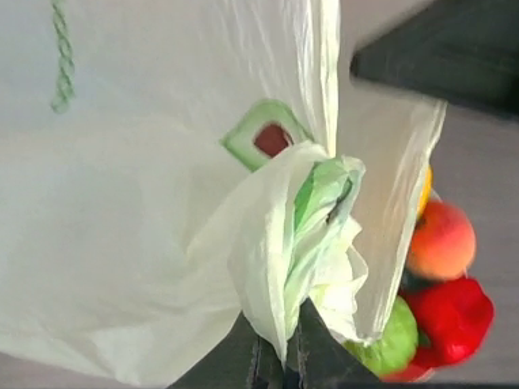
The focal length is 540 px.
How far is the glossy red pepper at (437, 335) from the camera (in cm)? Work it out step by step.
Real size ≈ 6.5 cm
Edge pixels: (426, 290), (445, 364)
Apparent size = √((445 − 426)² + (364 − 290)²) = 76 px
Distance = focal length × real size / apparent size = 540 × 6.5 / 76 = 46.2 cm
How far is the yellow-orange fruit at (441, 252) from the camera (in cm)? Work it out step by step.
Real size ≈ 6.7 cm
Edge pixels: (435, 279), (453, 207)
Apparent size = √((453 − 435)² + (279 − 207)²) = 74 px
Distance = focal length × real size / apparent size = 540 × 6.7 / 74 = 48.9 cm
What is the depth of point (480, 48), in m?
0.226
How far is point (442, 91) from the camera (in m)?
0.233
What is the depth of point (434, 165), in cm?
57.3
